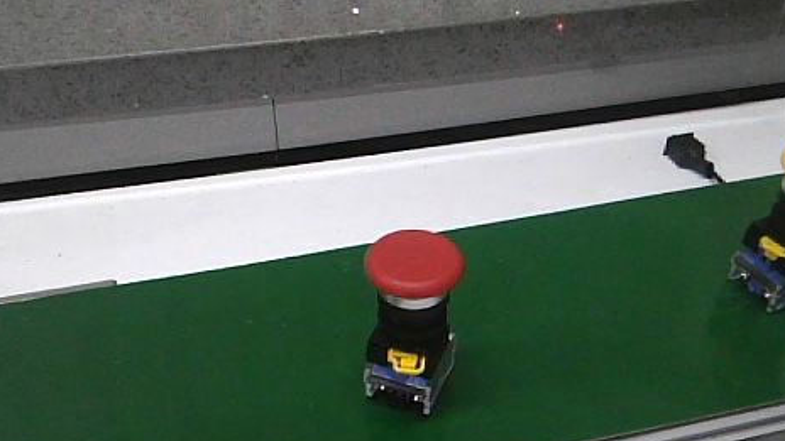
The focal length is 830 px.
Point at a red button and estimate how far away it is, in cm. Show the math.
Position in the image: (413, 264)
Edge pixels: (366, 264), (464, 264)
Size in the image = 464 - 366 = 98 px
Actual size ≈ 3.7 cm
Distance = focal length * actual size / size in the image = 830 * 3.7 / 98 = 31.3 cm
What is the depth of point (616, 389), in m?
0.367
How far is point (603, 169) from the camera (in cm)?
60.2
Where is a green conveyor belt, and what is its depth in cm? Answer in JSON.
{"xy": [142, 411], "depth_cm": 36.1}
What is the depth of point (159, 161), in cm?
59.2
